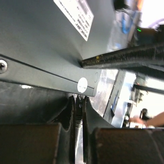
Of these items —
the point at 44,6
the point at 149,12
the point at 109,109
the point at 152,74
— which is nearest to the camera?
the point at 44,6

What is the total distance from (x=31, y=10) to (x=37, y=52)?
0.021 meters

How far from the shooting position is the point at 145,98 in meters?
3.900

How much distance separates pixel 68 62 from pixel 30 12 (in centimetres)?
4.3

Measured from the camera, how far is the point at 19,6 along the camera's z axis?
0.061 metres

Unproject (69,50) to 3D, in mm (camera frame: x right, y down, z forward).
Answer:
(-10, -23, 100)

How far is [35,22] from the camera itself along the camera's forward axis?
0.228ft

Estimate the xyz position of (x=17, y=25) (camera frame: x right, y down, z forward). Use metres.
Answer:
(-0.030, -0.026, 0.061)

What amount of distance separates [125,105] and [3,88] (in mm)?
732

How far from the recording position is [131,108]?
1026mm

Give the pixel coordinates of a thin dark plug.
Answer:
(78, 116)

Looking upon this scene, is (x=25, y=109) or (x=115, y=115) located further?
(x=115, y=115)

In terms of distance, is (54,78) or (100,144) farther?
(54,78)

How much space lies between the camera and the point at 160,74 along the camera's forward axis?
0.118 meters

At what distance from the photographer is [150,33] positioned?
0.448 m

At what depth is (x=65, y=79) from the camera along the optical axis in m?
0.102

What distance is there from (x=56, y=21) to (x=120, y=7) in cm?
16.3

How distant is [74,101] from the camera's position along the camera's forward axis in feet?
0.414
